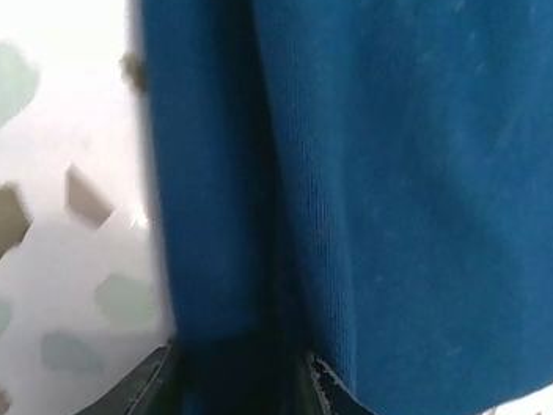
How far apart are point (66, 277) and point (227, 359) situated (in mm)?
45

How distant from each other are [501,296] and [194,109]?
11.7 centimetres

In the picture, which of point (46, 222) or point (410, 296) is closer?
point (46, 222)

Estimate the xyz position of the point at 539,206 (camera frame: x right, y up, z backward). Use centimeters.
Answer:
(8.3, 0.0, -19.4)

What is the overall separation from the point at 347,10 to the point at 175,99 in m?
0.044

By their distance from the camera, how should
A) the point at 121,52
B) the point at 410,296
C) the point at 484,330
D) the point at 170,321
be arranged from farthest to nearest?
the point at 484,330, the point at 410,296, the point at 170,321, the point at 121,52

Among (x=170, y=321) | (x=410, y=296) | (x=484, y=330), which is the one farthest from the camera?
(x=484, y=330)

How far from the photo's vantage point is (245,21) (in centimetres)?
13.3

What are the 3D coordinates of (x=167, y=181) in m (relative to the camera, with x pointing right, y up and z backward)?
(-0.024, 0.006, -0.136)

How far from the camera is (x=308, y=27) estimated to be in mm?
133

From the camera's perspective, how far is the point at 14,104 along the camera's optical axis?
11.8 centimetres

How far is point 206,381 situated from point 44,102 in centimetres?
7.6

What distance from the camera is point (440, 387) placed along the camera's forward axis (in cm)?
18.7

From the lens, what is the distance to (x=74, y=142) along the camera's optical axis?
0.125 meters

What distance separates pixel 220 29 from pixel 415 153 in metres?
0.061

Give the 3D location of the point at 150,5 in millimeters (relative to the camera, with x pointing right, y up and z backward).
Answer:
(-25, 40, -125)

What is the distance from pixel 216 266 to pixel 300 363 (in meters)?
0.032

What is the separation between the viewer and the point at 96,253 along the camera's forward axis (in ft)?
0.436

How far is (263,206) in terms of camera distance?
0.145 m

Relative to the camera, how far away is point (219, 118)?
0.135m

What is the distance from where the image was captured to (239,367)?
15.3 centimetres

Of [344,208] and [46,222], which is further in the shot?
[344,208]

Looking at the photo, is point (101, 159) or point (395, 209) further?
point (395, 209)
